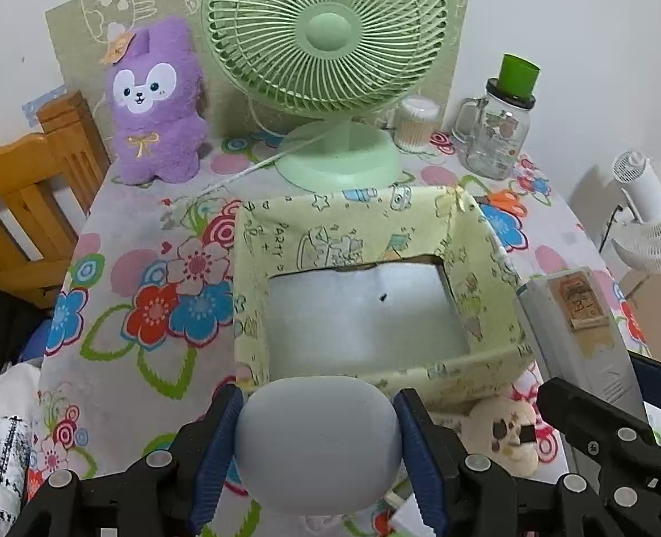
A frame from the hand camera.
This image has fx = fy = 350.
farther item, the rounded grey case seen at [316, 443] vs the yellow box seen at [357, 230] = The yellow box.
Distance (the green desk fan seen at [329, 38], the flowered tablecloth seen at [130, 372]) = 33.0cm.
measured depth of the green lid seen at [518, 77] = 35.4cm.
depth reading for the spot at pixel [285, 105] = 31.9cm.
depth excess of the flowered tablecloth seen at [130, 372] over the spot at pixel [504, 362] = 7.6cm.
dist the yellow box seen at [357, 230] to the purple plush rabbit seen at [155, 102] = 29.6cm.
